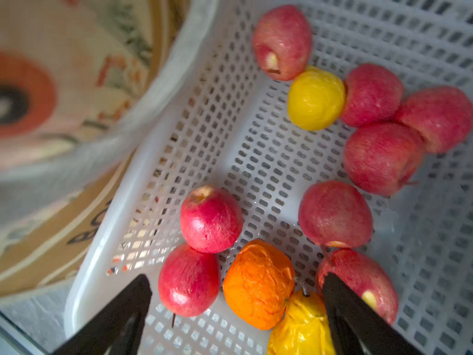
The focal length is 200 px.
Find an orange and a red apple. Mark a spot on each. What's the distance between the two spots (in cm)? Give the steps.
Orange: at (258, 285), depth: about 16.1 cm
Red apple: at (335, 216), depth: about 15.9 cm
Gap in the image plane: about 8.1 cm
Depth gap = 16.1 - 15.9 = 0.2 cm
Total distance = sqrt(gap in the image plane^2 + depth gap^2) = sqrt(8.1^2 + 0.2^2) = 8.1 cm
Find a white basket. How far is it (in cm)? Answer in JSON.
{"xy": [450, 244], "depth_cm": 15.5}
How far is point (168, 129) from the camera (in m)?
0.157
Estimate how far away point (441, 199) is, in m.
0.176
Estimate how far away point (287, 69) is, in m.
0.185
